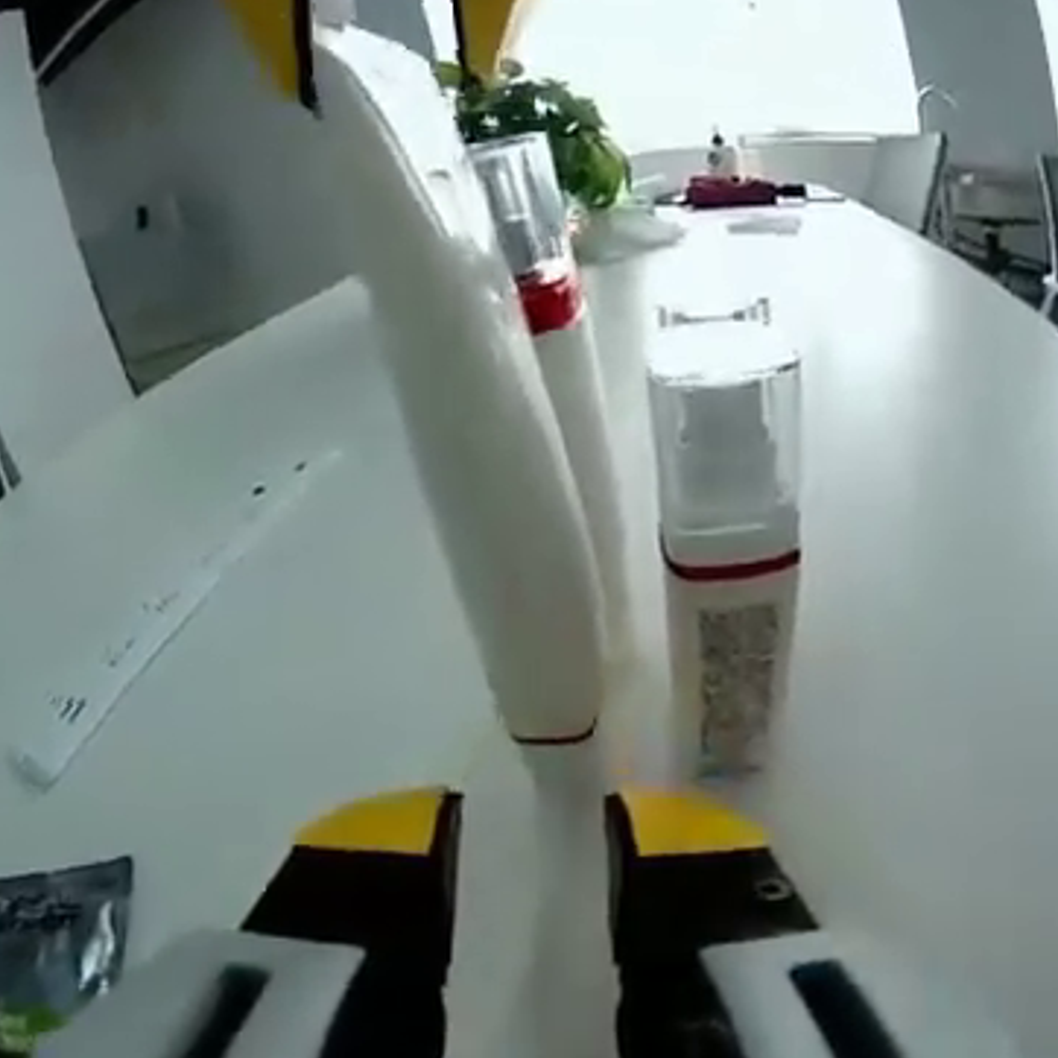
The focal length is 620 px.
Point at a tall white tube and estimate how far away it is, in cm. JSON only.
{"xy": [419, 226], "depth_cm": 8.7}
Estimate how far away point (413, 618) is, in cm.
25.3
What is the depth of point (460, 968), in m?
0.128
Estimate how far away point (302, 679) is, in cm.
23.6
